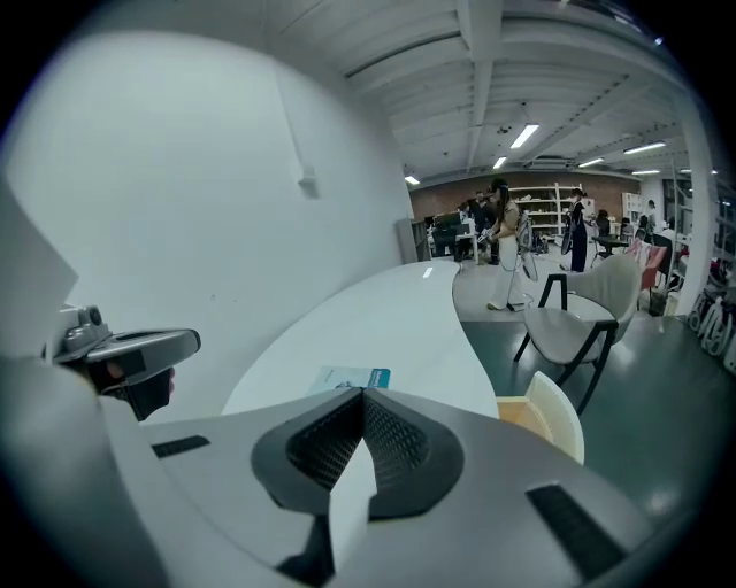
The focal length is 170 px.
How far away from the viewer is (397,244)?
161.2cm

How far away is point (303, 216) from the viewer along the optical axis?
0.679 metres

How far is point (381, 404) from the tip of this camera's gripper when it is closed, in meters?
0.025

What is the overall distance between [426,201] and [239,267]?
545.2cm

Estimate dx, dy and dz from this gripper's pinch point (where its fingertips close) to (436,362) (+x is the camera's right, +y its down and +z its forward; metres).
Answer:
(0.143, 0.061, 0.201)

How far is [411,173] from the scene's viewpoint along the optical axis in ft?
13.710

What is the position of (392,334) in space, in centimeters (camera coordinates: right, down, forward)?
(6.9, 8.1, 42.6)

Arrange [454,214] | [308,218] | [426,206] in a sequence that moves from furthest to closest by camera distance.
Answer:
[426,206] → [454,214] → [308,218]

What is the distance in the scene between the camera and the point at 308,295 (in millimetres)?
708

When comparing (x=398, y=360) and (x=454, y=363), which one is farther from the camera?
(x=398, y=360)

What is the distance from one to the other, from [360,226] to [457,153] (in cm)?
433.0

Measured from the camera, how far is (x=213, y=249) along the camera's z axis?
0.396 metres

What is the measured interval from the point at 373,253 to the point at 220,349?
1038 mm

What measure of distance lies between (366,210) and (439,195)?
458.1cm

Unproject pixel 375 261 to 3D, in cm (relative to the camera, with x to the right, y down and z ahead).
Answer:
(7.5, -29.4, 121.8)

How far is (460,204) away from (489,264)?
6.341 ft

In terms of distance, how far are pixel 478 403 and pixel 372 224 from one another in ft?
3.991

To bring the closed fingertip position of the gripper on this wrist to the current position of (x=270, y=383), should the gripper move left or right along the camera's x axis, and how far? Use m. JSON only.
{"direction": "left", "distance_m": 0.211}

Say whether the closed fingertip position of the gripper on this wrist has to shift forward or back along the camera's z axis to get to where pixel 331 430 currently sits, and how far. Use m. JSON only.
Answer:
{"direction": "back", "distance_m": 0.029}

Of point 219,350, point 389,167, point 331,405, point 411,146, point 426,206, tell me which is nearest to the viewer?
point 331,405

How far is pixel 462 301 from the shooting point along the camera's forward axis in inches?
94.02

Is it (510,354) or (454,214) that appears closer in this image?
(510,354)

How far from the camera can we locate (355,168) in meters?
1.024

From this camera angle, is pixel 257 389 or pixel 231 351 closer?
pixel 257 389

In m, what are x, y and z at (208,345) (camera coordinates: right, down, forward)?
(-0.434, 0.118, 0.380)

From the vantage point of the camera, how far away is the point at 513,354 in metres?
1.046

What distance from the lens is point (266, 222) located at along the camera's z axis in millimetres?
538
